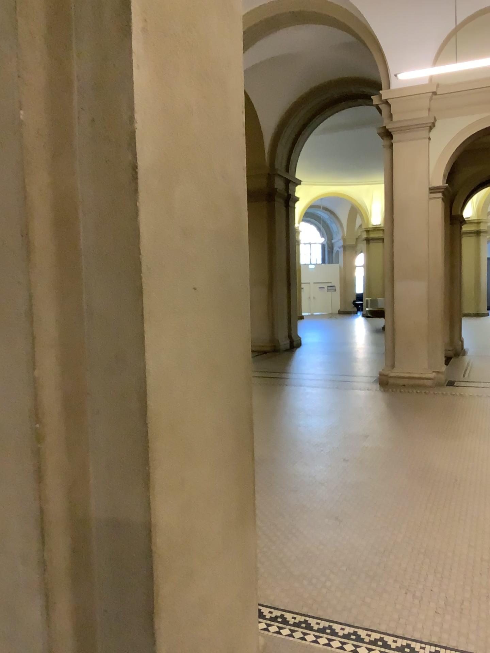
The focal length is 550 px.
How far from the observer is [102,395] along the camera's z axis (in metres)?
1.42

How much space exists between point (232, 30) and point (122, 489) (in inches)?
56.3

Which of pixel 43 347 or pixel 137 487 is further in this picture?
pixel 137 487

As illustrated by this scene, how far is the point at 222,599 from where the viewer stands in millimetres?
1755

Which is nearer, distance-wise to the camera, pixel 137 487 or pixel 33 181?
pixel 33 181

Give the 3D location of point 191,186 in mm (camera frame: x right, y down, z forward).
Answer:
(-151, -383, 1575)

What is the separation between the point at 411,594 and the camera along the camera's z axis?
9.43 feet

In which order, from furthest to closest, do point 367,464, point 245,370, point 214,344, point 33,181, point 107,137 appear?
point 367,464, point 245,370, point 214,344, point 107,137, point 33,181

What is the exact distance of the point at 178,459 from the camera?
1.52 meters

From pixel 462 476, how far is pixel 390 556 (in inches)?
61.9

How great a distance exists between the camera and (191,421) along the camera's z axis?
1579 mm

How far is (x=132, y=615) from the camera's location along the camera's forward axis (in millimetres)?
1439

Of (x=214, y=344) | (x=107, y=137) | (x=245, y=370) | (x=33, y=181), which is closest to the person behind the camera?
(x=33, y=181)

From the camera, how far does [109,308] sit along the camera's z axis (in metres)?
1.39

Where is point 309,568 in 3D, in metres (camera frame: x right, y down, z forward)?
(0.37, 1.42, 3.12)

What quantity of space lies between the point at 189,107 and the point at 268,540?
2783 millimetres

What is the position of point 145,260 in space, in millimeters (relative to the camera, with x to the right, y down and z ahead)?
(-244, -147, 1358)

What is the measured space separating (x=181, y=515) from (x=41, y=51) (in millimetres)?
1232

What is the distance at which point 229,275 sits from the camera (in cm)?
177

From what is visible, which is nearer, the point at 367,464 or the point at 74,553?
the point at 74,553

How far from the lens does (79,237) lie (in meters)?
1.38

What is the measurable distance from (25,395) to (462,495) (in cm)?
382

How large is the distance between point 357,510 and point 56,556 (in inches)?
119
